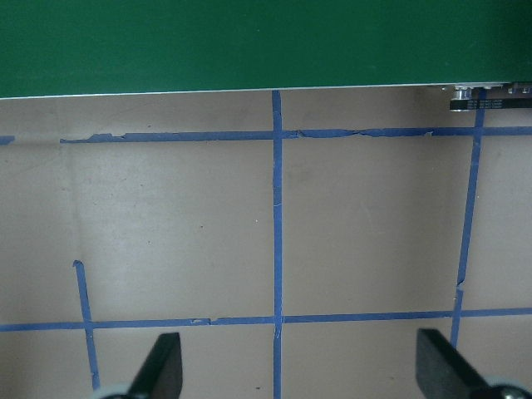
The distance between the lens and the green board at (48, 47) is 13.8in.
